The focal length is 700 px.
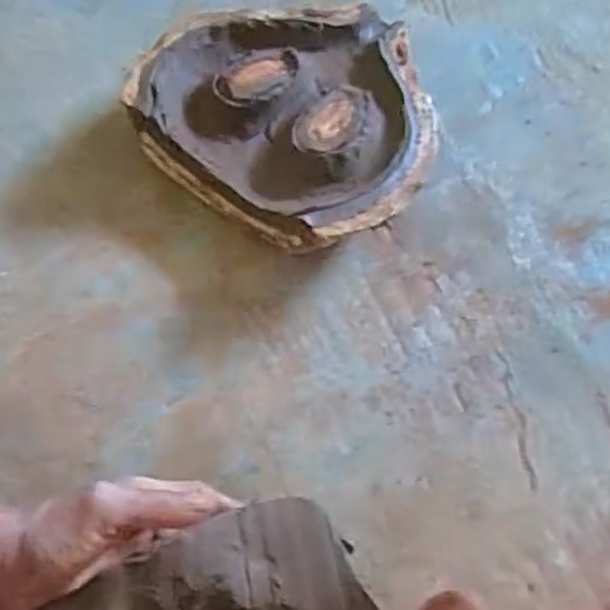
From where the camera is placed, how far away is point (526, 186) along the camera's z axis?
652 mm

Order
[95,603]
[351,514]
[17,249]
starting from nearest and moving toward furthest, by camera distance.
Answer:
[95,603] < [351,514] < [17,249]

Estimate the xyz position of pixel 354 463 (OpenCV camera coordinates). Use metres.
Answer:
(0.035, 0.119, 0.540)

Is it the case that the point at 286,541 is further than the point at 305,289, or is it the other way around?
the point at 305,289

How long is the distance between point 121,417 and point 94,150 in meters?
0.26

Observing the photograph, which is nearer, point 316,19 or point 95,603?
point 95,603

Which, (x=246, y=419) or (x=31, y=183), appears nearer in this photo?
(x=246, y=419)

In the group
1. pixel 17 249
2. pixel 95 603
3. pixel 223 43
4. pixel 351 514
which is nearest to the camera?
pixel 95 603

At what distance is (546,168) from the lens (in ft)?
2.17

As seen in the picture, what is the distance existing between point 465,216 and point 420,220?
41 mm

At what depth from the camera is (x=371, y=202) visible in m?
0.57

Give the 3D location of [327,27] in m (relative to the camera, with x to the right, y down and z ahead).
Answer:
(0.020, -0.271, 0.673)

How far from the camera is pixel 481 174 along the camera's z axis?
65.8cm

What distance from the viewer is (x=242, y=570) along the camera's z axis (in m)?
0.44

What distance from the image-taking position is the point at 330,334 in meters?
0.58

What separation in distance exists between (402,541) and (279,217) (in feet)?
0.88

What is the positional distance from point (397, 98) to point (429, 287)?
17.9 centimetres

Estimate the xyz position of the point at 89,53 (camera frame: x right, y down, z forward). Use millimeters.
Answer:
(-230, -268, 712)

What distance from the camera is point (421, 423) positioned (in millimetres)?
556

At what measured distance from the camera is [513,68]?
712 millimetres

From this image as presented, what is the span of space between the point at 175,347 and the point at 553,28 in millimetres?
506

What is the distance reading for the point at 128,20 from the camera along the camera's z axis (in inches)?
28.95

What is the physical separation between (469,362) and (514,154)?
21.6 centimetres
